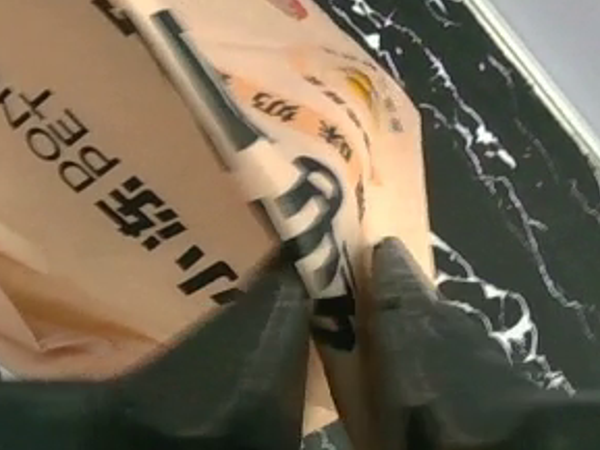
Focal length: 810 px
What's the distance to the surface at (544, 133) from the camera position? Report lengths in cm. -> 39.8 cm.
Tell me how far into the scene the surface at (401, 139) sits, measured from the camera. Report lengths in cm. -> 17.1 cm.
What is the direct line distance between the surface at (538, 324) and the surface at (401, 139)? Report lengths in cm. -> 21.9 cm.
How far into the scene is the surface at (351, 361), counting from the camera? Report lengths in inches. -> 4.7 in.
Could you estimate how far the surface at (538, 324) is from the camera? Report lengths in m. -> 0.362 m.
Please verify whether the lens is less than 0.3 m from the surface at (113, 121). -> Yes.
